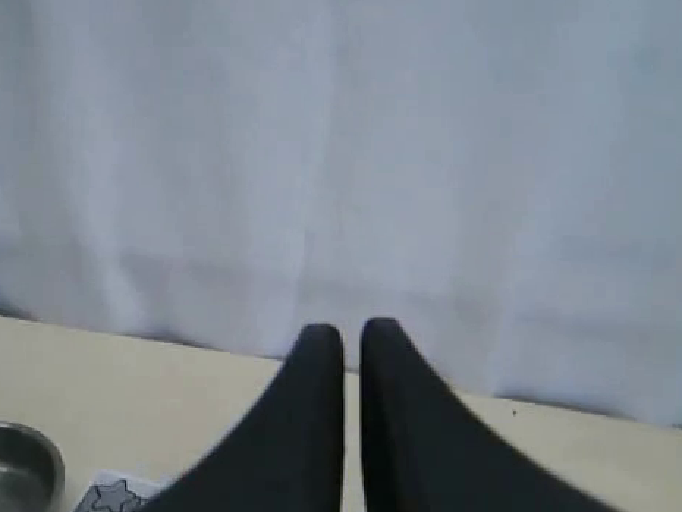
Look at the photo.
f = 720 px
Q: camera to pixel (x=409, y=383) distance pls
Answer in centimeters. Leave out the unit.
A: 9.3
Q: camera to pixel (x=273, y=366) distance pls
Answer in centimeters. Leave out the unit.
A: 90.0
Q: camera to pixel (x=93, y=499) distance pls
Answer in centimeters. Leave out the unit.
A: 70.7
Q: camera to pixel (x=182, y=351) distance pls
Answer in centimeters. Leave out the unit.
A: 91.1
